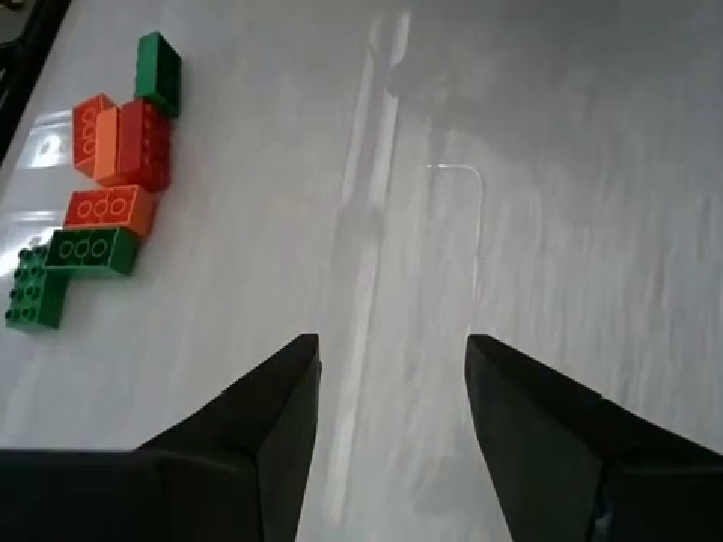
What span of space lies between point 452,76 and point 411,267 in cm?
13.7

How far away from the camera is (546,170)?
0.289m

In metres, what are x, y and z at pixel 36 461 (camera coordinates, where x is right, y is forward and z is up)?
(-0.025, 0.035, -0.015)

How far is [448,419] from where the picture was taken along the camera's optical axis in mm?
257

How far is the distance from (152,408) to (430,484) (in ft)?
0.591

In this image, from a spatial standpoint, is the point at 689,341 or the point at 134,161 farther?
the point at 134,161

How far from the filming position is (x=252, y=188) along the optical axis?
0.343m

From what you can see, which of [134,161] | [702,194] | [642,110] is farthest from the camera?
[134,161]

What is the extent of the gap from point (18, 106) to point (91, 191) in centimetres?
19.5

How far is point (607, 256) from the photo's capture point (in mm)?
263

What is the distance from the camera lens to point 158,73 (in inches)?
14.55

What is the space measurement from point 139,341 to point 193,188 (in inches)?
4.62

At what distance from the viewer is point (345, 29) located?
370 millimetres

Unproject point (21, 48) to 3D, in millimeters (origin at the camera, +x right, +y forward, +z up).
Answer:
(-337, 461, 220)

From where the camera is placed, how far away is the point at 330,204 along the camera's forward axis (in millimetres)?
321

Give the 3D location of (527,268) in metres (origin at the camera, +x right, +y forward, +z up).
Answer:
(0.091, 0.272, 0.001)

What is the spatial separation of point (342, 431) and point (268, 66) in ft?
0.916

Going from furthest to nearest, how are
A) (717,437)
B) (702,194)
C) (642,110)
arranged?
(642,110), (702,194), (717,437)

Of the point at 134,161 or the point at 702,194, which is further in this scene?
the point at 134,161

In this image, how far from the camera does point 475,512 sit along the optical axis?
0.786 ft

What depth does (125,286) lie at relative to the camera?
0.345 metres

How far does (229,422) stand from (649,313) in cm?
24.3

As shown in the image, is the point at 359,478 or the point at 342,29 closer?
the point at 359,478
